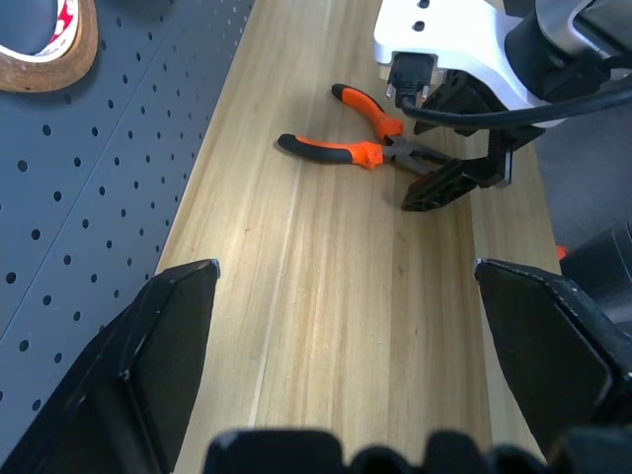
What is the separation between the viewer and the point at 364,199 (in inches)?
12.34

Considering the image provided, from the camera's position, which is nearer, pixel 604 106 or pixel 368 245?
pixel 604 106

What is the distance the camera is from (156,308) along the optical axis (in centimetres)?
7.1

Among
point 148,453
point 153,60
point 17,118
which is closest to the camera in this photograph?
point 148,453

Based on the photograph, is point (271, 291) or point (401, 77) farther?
point (271, 291)

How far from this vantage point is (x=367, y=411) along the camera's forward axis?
0.237 m

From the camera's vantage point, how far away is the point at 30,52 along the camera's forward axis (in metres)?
0.186

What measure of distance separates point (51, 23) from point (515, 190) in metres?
0.319

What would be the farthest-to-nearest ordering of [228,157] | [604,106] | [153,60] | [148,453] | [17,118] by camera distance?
1. [228,157]
2. [153,60]
3. [17,118]
4. [604,106]
5. [148,453]

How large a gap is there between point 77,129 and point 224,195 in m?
0.129

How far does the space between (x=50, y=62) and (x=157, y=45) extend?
11.6 cm

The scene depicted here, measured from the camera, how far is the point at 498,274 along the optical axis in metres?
0.095

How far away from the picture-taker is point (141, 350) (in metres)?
0.064

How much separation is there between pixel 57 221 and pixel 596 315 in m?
0.234

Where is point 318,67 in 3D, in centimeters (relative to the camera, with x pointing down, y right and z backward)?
(-17.9, 0.2, -40.3)

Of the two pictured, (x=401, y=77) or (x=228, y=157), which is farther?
(x=228, y=157)

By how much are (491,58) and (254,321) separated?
209 mm

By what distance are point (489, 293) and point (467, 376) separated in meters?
0.166

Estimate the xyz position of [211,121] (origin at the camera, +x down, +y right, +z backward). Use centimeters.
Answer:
(-11.4, -10.0, -37.5)

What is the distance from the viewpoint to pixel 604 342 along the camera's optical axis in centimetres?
6.3

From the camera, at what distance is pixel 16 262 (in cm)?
18.5

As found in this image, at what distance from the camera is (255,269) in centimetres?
29.1

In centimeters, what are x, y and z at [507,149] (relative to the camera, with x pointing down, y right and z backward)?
(-5.2, 11.0, -22.3)
